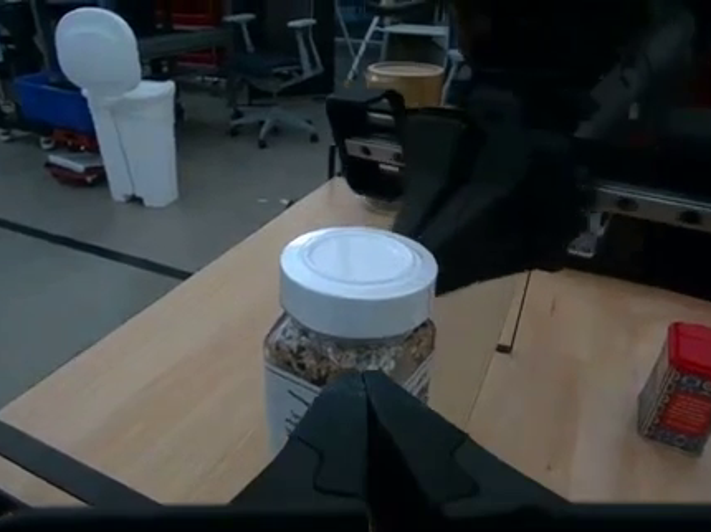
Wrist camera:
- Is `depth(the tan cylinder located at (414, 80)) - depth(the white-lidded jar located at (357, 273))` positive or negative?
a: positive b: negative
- a: positive
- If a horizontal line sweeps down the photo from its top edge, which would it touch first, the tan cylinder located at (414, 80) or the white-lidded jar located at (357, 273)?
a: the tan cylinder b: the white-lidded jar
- a: the tan cylinder
